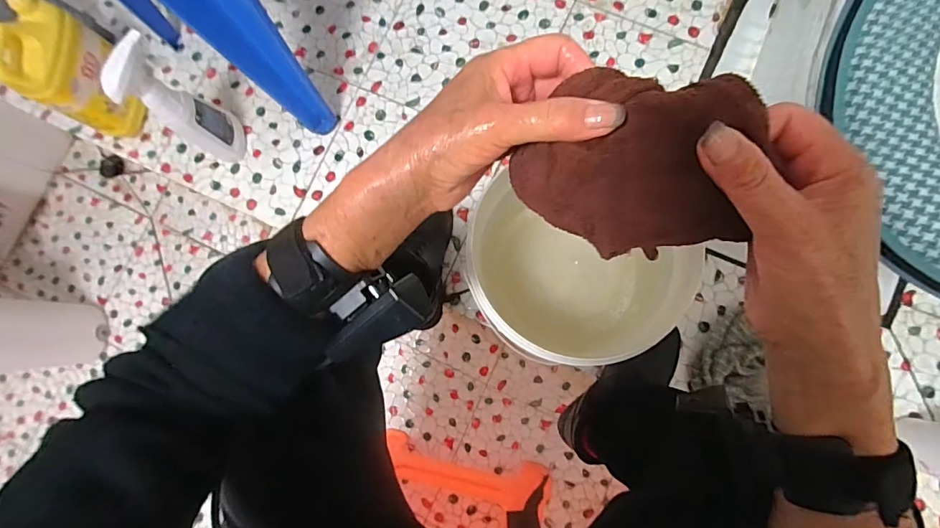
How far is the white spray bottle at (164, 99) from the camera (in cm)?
73.0
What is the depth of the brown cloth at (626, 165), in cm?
23.9
